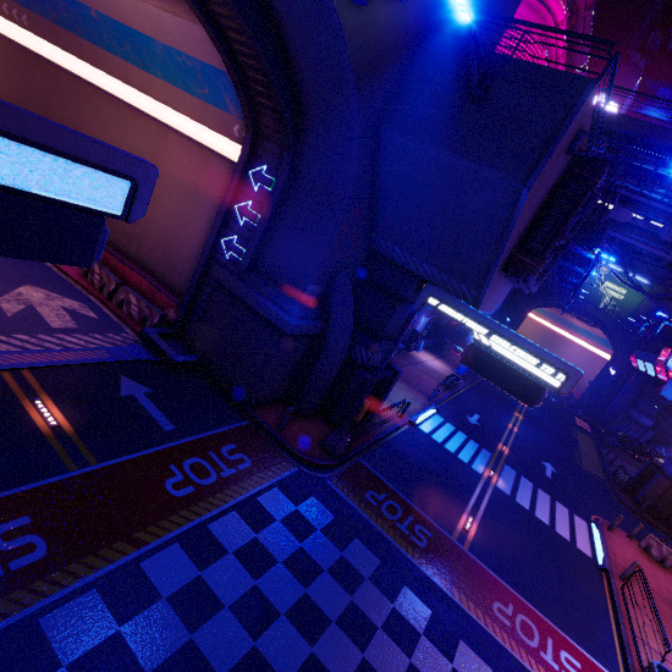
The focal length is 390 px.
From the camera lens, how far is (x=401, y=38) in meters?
11.0

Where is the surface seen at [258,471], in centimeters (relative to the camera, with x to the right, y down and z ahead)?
(-246, 430, 1231)

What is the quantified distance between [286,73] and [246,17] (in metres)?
1.94

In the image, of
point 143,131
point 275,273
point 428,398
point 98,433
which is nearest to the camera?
point 98,433

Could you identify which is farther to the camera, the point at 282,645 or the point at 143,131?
the point at 143,131

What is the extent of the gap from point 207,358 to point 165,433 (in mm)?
4591

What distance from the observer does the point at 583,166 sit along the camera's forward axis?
1201 cm

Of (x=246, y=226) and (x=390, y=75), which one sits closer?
(x=390, y=75)

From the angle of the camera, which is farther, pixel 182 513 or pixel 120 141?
pixel 120 141

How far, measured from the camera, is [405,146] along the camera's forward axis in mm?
12047

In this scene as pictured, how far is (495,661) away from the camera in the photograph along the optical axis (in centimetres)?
1008

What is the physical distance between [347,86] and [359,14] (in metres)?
1.58

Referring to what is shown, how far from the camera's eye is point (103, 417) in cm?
1123

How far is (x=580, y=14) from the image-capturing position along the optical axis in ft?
131

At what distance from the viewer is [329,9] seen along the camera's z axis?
355 inches

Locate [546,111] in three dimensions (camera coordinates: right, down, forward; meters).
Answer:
(5.34, -5.66, 10.03)

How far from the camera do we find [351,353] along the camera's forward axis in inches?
664

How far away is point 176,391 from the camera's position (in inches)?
550

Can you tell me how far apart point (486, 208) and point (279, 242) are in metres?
7.23

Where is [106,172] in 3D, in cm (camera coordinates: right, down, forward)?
(-298, -211, 515)

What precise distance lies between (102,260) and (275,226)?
1017 cm

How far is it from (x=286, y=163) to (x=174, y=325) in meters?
8.41

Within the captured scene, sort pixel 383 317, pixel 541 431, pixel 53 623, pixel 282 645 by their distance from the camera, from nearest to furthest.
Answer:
pixel 53 623 → pixel 282 645 → pixel 383 317 → pixel 541 431
